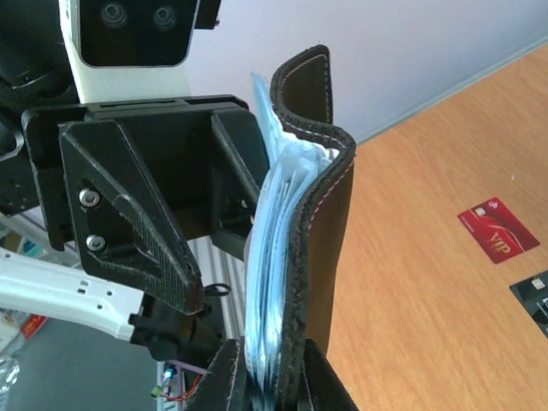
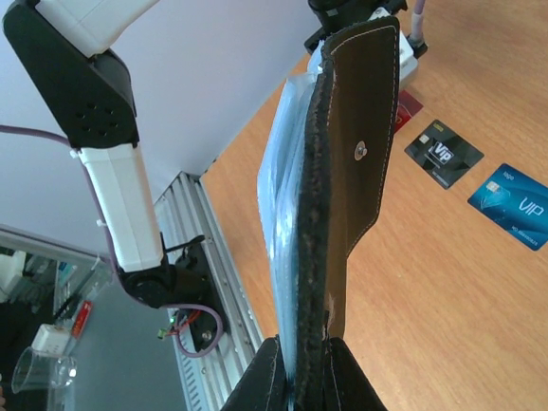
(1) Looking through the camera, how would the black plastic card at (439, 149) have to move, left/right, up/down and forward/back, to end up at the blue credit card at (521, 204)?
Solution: right by 5.1 centimeters; down by 6.8 centimeters; back by 7.8 centimeters
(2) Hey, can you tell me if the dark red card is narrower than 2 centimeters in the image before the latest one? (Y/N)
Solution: N
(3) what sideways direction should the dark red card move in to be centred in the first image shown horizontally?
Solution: left
